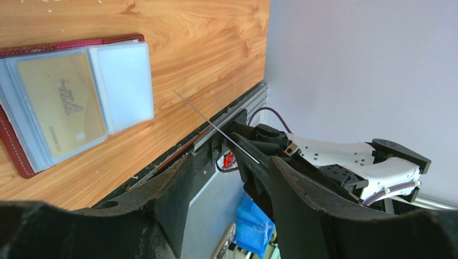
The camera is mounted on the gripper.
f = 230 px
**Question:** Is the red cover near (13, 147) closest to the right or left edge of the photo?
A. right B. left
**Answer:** B. left

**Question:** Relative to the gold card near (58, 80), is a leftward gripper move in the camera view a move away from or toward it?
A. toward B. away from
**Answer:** A. toward

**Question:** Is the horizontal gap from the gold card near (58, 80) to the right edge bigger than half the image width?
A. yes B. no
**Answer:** A. yes

